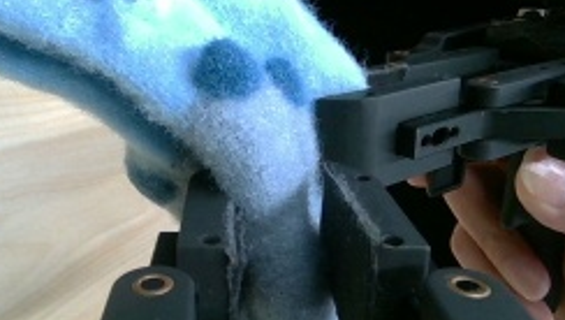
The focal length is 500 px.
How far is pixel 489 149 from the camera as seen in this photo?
134 millimetres

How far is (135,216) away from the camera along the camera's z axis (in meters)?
0.283

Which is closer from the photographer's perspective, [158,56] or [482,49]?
[158,56]

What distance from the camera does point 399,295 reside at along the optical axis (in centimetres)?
6.5

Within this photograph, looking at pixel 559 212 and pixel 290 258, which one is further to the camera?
pixel 559 212

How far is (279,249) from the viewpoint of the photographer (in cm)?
8.3

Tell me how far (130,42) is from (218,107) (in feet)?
0.056

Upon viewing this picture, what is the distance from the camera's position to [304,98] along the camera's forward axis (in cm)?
11.7

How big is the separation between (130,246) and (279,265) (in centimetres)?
20.7

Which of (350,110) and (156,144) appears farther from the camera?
(350,110)

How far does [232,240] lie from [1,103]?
0.233 m

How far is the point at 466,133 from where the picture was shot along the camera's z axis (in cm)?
13.0

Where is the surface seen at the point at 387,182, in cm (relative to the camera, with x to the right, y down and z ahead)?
(2.6, 0.6, 12.9)

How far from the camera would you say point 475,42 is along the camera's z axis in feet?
0.603

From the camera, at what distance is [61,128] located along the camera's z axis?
275 mm

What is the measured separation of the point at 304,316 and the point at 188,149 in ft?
0.112

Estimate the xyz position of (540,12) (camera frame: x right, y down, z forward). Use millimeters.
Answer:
(89, -51, 184)

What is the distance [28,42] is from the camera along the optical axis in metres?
0.077

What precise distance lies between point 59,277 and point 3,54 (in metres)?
0.177

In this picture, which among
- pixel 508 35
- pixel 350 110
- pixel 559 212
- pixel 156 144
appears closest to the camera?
pixel 156 144

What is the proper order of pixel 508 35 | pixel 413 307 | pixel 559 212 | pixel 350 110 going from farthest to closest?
pixel 508 35 > pixel 559 212 > pixel 350 110 > pixel 413 307

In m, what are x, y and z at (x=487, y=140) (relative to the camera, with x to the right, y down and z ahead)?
(0.052, -0.005, 0.133)
